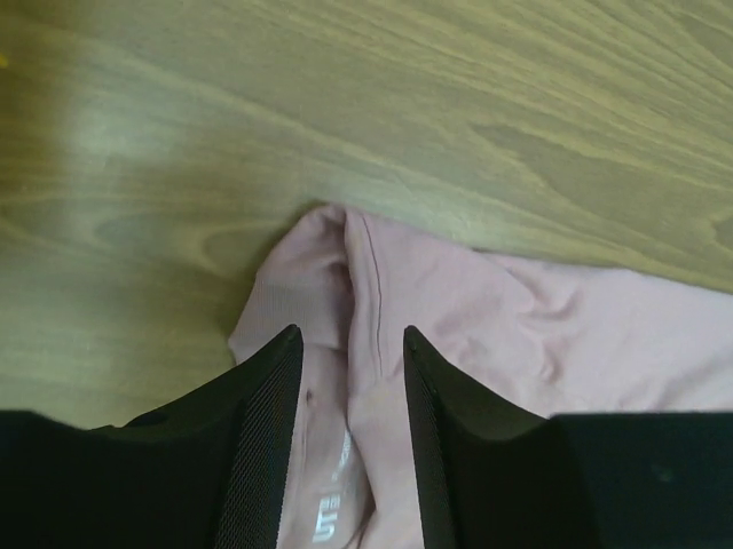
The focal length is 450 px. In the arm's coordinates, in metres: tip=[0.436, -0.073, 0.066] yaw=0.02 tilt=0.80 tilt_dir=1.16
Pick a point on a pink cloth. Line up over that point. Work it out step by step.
Pink cloth: pixel (564, 337)
Going straight down, the gripper lands at: (312, 307)
Offset right in the image ≈ 0.142 m
Offset up in the image ≈ -0.030 m
Image right, in the arm's axes = (cos(yaw), sin(yaw)) = (cos(0.02), sin(0.02)) = (1.000, 0.020)
Image up, in the arm's axes = (-sin(yaw), cos(yaw)) = (-0.020, 1.000)
Move = offset right · image right + offset up · image up = 0.142 · (1.000, 0.020) + (-0.030) · (-0.020, 1.000) = (0.143, -0.027) m
Target = tip + move = (0.436, -0.073) + (0.143, -0.027) = (0.579, -0.100) m
Length of the move = √(0.143² + (-0.027)²) = 0.146 m
Lined up before moving (within 0.02 m)? 0.146 ≥ 0.02, so no
